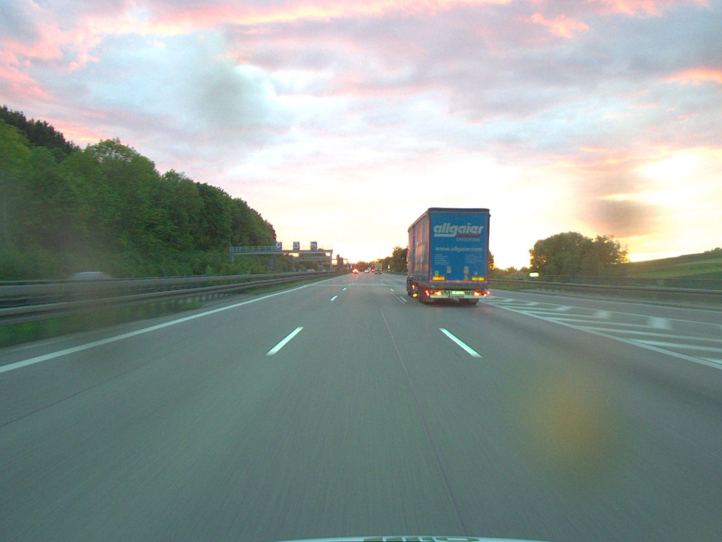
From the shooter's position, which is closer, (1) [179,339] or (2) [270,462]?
(2) [270,462]

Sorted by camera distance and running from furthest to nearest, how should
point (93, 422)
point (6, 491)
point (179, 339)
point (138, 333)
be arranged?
point (138, 333) > point (179, 339) > point (93, 422) > point (6, 491)

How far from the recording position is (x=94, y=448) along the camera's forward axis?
20.4 feet

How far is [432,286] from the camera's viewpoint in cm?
2964

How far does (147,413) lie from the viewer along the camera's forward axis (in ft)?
25.4

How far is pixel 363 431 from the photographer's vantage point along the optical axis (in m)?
6.87

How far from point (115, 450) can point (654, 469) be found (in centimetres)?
438

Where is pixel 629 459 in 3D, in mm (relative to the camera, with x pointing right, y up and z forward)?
(2191, -1466, 5897)

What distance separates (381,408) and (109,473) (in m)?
3.29

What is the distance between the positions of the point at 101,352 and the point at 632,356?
9.67 metres

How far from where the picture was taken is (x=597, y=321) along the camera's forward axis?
70.9ft

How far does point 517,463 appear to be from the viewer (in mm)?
5745

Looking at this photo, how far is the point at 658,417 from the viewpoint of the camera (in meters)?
7.61

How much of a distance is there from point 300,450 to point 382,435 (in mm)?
903

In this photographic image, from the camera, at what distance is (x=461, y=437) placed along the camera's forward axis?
658 cm

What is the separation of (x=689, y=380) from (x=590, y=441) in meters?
4.28

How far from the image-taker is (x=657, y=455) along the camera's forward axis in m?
6.01

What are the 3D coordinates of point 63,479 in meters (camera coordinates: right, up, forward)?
(-2.12, -1.42, 5.28)

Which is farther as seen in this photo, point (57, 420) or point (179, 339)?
point (179, 339)

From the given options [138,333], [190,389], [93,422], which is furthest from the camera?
[138,333]

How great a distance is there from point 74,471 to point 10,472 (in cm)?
44

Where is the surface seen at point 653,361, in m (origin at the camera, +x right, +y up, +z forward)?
(4.96, -1.45, 12.23)

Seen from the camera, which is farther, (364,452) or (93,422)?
(93,422)
